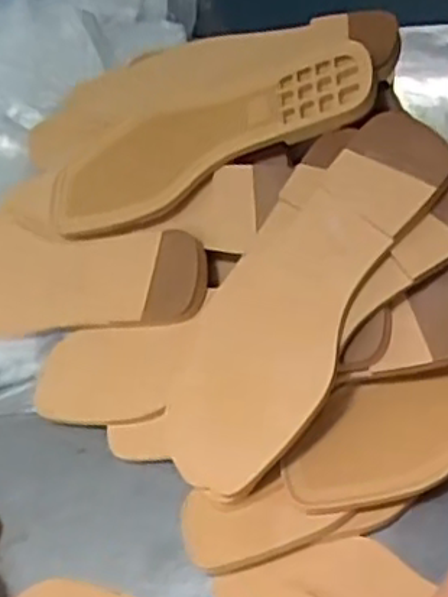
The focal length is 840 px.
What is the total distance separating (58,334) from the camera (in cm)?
59.5

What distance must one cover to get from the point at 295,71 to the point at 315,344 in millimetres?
186

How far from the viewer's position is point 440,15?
1.679 metres

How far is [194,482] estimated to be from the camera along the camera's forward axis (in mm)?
518

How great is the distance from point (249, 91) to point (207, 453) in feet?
0.805

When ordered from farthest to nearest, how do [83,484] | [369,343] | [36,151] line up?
[36,151], [83,484], [369,343]

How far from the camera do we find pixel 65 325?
23.62 inches

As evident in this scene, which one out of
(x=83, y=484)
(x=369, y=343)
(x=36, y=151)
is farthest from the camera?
(x=36, y=151)

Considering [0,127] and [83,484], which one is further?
[0,127]

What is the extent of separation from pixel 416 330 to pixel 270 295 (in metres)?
0.092

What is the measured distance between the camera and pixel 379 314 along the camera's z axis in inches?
19.91

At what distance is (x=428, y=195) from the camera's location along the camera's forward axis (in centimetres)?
48.5

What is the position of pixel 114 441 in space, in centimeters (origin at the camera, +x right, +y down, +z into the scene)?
(-7.0, 9.3, 55.8)

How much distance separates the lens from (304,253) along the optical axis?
1.689 feet

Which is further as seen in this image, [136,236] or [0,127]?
[0,127]

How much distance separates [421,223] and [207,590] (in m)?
0.252

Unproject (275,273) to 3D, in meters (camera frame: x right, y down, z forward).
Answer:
(0.033, -0.015, 0.524)

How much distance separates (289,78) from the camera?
0.555 metres

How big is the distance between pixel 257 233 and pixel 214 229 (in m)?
0.033

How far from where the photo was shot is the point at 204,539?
0.503 m

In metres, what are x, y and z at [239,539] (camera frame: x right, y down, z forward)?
(0.010, 0.142, 0.501)

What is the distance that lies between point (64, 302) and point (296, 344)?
18.5 cm
